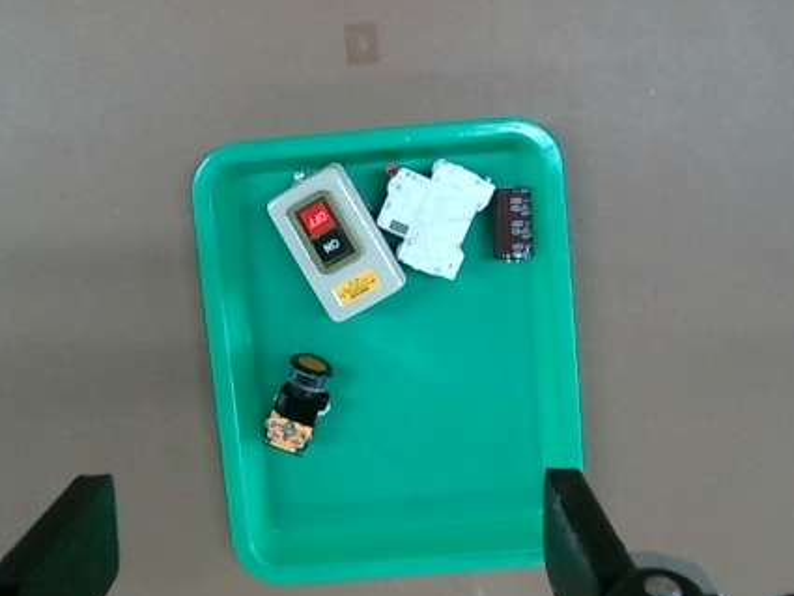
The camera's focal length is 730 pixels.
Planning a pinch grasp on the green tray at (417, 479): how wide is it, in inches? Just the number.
10.4
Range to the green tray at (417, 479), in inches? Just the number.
22.0
